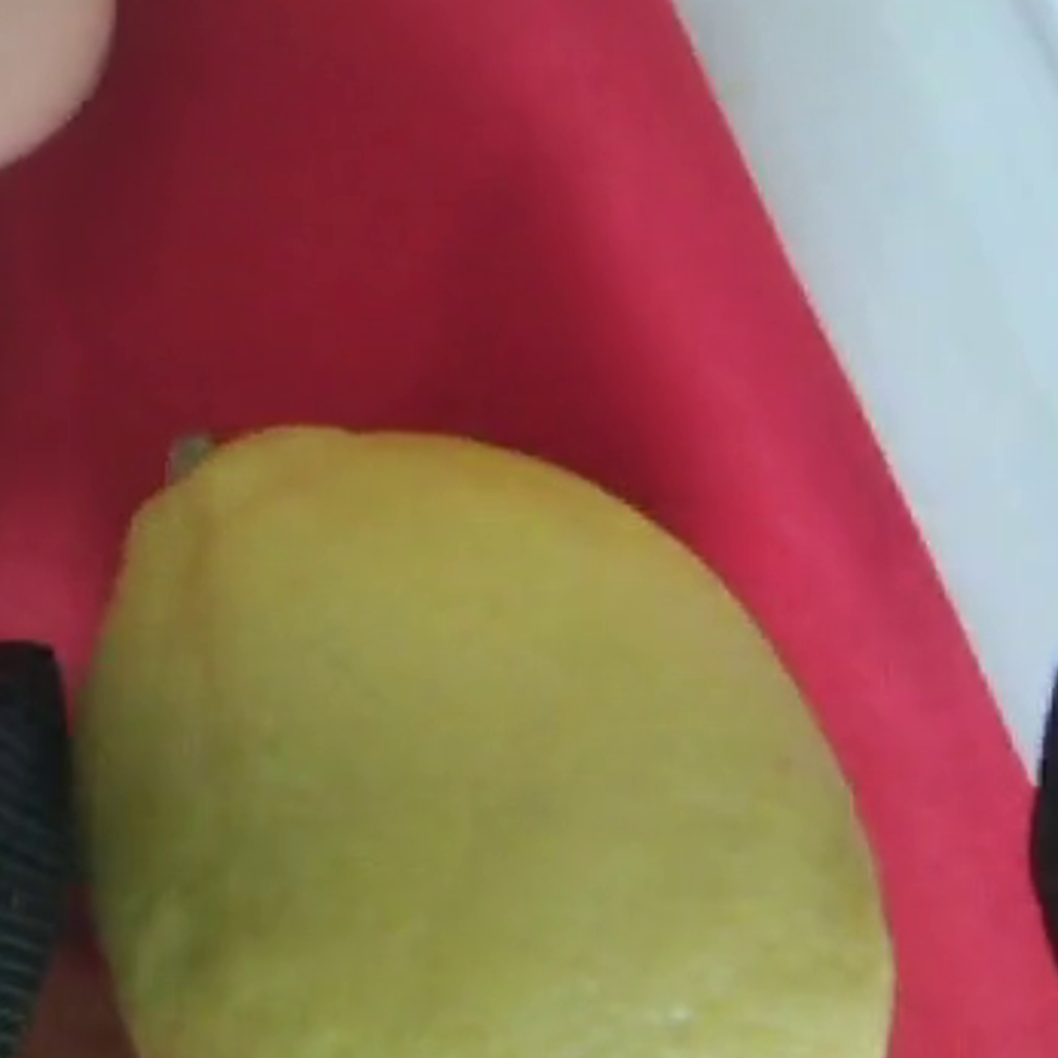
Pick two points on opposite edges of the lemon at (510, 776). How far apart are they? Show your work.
Actual size: about 5.7 cm
Edge pixels: (77, 776), (839, 776)
Apparent size = 839 - 77 = 762 px
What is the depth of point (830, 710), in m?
0.15
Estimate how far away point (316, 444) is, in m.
0.12
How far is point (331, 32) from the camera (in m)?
0.14
